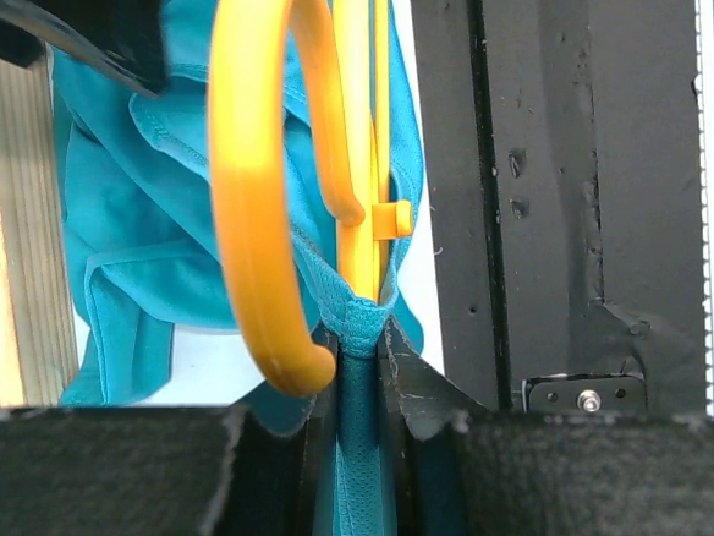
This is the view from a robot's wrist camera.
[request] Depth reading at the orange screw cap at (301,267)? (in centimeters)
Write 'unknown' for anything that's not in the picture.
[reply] unknown
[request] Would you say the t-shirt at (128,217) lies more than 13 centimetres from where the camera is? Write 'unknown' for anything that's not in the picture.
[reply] yes
